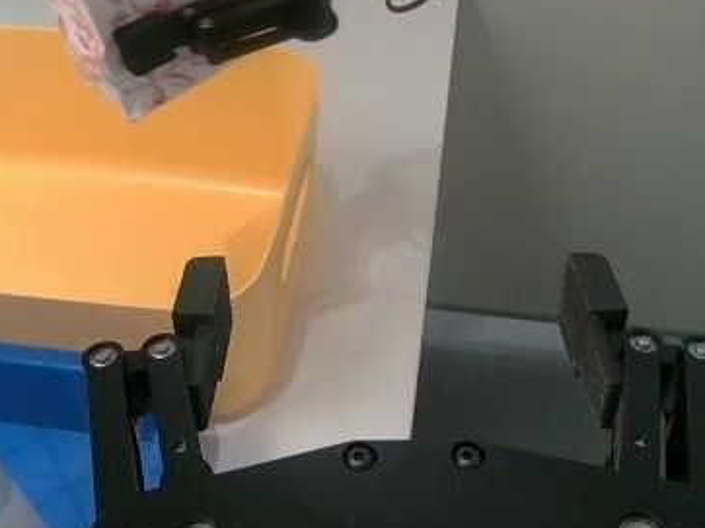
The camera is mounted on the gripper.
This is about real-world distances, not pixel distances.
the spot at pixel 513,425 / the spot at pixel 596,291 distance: 104.2cm.
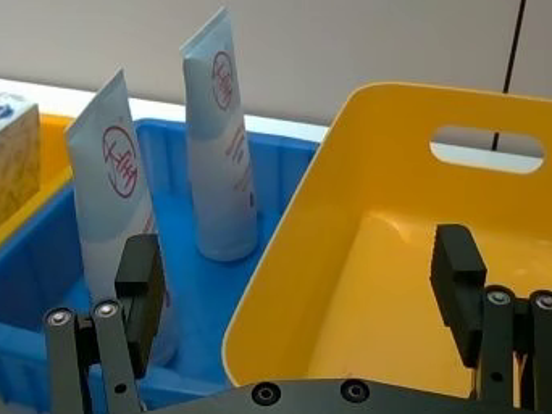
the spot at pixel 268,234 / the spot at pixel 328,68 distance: 21.3cm.
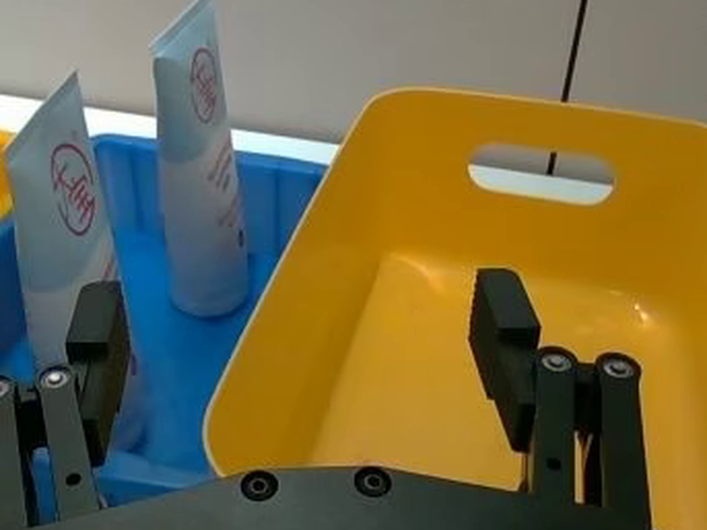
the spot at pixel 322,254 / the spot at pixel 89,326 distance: 21.7cm.
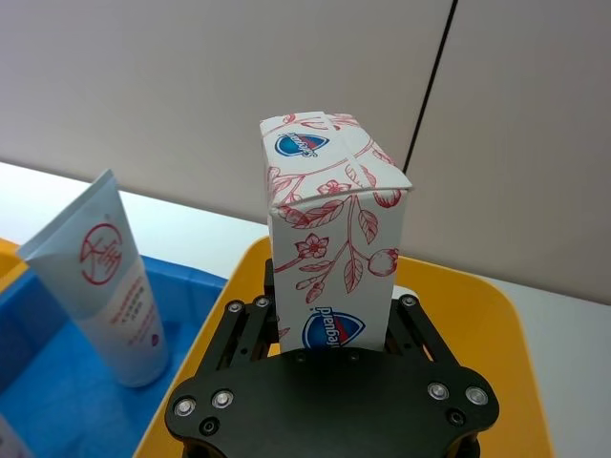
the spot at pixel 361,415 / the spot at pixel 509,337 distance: 17.6cm.
